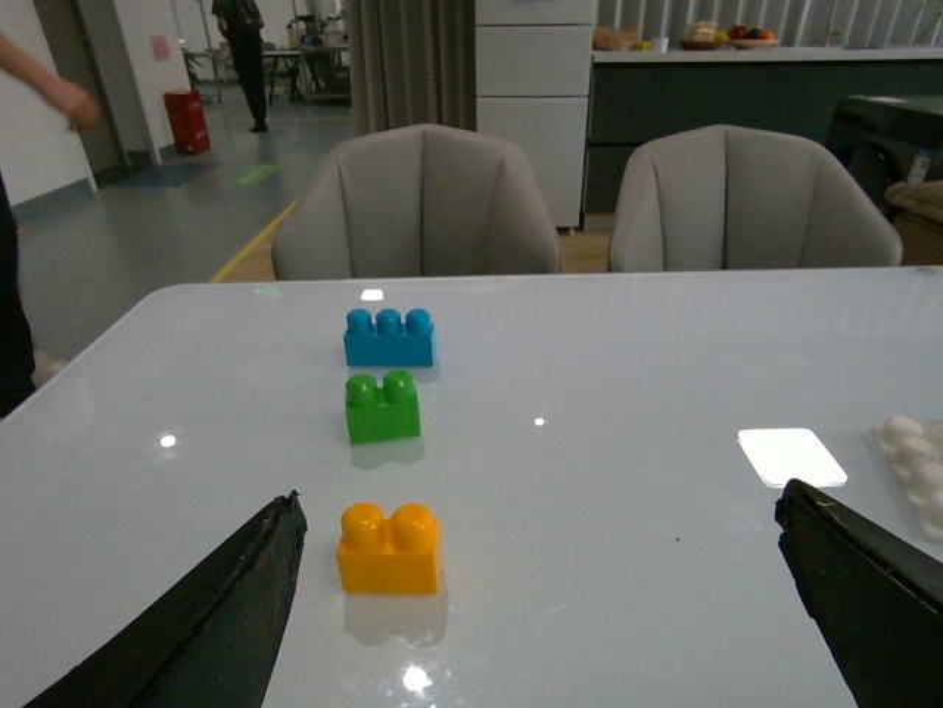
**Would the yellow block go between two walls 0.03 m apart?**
No.

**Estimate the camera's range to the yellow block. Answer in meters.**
~0.368 m.

